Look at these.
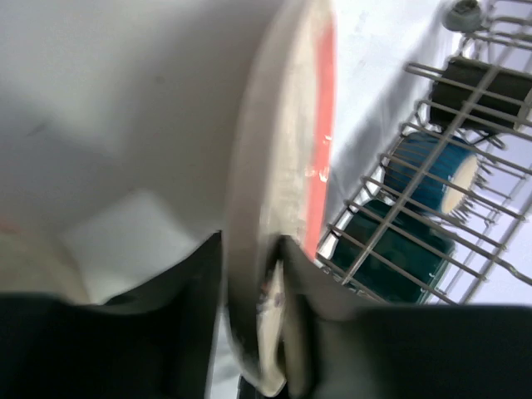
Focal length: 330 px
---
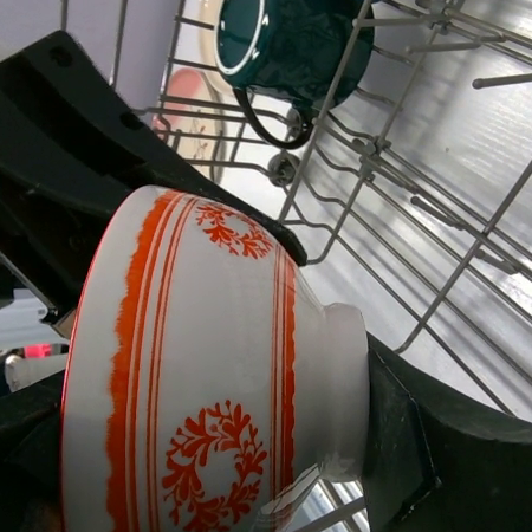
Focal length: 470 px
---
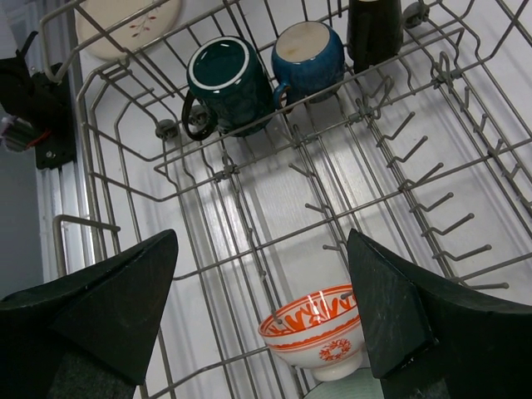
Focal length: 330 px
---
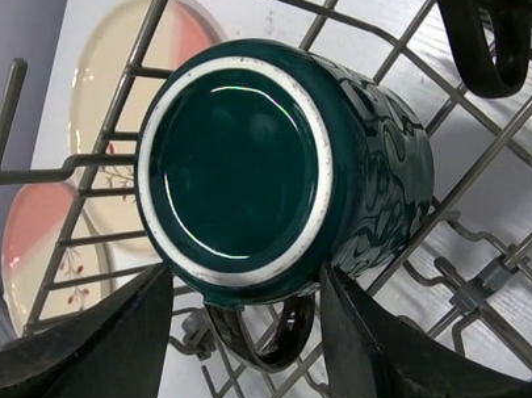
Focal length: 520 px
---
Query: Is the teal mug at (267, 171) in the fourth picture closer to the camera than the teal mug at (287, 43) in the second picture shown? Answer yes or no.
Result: Yes
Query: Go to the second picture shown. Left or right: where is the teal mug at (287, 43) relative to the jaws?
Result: Right
